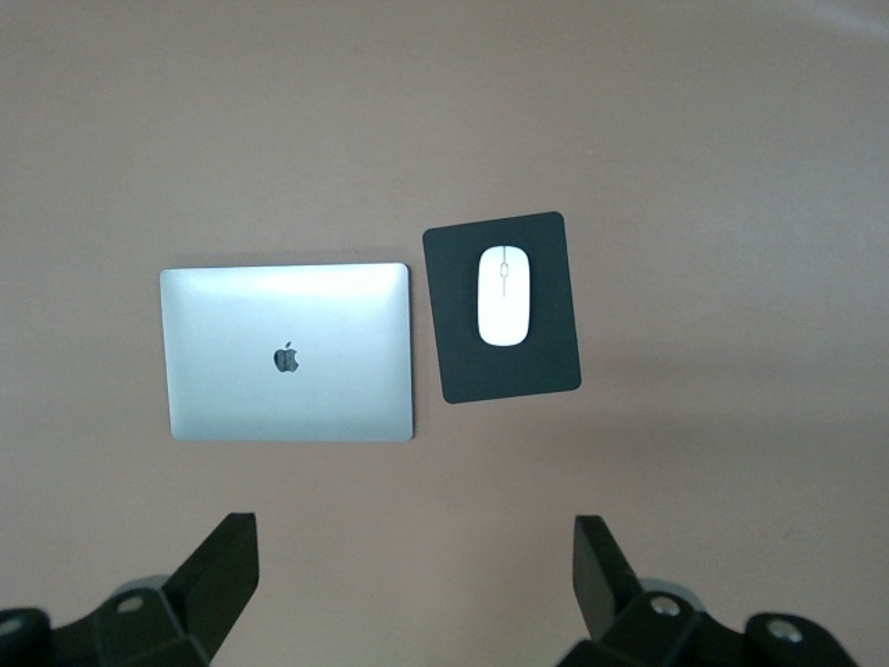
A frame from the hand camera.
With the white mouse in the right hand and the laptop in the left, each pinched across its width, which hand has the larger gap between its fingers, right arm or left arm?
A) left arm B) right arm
A)

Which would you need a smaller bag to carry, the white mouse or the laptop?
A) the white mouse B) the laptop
A)

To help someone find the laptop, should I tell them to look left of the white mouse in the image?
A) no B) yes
B)

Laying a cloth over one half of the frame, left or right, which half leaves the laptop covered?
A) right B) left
B)

